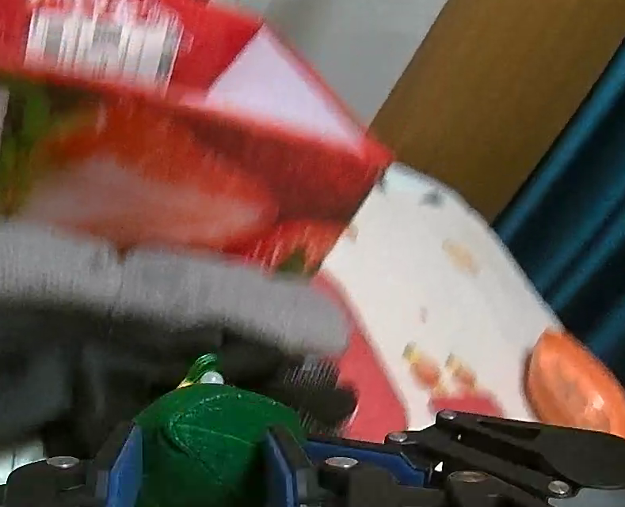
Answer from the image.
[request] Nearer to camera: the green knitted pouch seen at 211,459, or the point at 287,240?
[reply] That would be the green knitted pouch seen at 211,459.
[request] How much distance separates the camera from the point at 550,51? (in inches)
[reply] Maybe 33.1 in.
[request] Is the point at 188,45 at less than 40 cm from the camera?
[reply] no
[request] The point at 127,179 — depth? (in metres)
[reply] Close to 0.297 m.
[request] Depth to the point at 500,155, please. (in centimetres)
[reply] That's 95.9 cm.
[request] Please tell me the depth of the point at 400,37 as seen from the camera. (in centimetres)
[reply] Looks like 88.2 cm.
